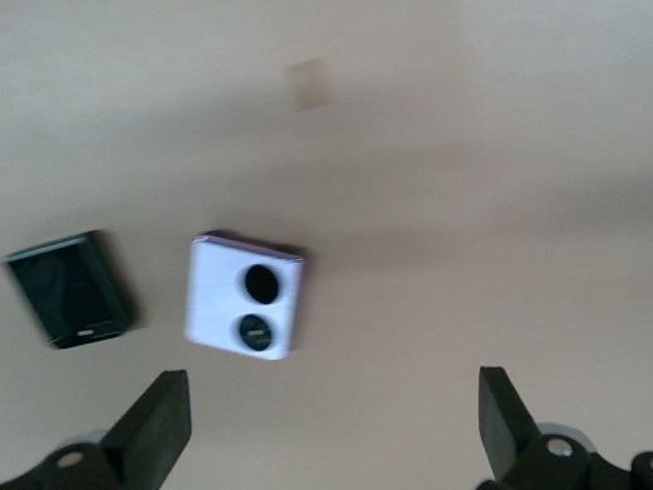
Q1. What left-right shift would put the TCP in line with the lilac phone at (244,296)?
a) left 7.8 centimetres
b) right 7.8 centimetres
A1. a

Q2. Am I to the right of the small dark phone at (68,288), meaning I should slide left?
a) Yes
b) No
A2. a

